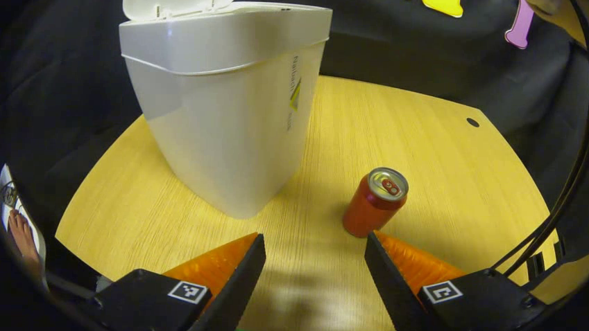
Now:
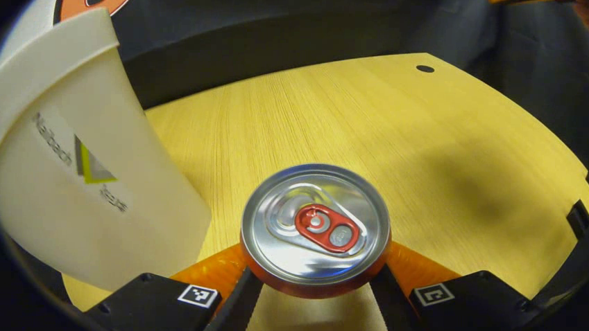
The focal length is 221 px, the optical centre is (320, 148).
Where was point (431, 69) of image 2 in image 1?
[477, 125]
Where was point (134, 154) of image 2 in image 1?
[303, 103]
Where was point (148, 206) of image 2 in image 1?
[290, 135]
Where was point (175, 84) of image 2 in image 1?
hidden
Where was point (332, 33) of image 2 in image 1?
[418, 69]
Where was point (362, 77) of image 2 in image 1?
[425, 110]
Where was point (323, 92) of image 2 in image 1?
[395, 111]
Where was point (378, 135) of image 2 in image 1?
[422, 153]
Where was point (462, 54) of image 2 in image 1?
[509, 120]
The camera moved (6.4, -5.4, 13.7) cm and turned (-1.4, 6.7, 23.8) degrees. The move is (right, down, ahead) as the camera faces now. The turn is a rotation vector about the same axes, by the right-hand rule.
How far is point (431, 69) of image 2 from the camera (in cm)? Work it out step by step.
Match in image 1: (477, 125)
Lens distortion: too large to triangulate
Estimated depth ≈ 53.1 cm
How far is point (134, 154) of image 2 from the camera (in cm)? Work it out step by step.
Match in image 1: (303, 103)
Lens distortion: too large to triangulate
Estimated depth ≈ 12.2 cm
